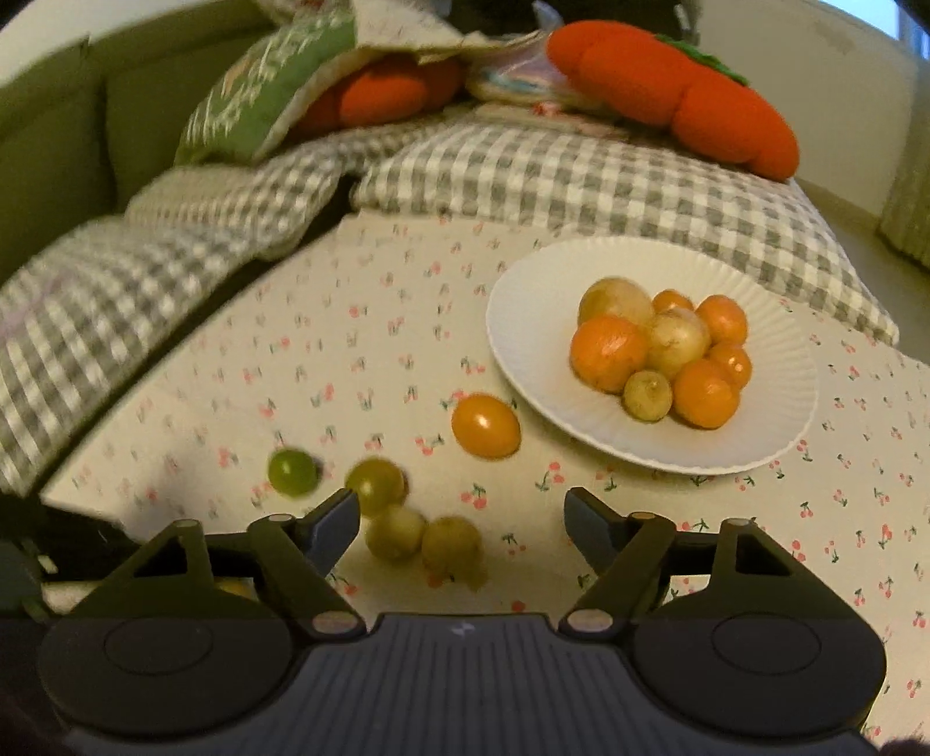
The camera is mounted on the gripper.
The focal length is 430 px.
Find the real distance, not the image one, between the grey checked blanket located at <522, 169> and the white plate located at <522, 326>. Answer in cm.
Approximately 22.0 centimeters.
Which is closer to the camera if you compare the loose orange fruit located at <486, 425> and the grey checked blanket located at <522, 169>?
The loose orange fruit.
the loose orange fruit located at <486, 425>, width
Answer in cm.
Approximately 3.7 centimeters.
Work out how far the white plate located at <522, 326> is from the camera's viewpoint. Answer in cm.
Approximately 25.0 centimeters.
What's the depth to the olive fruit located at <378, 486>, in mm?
Approximately 198 millimeters.
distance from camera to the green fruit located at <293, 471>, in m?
Approximately 0.208 meters.
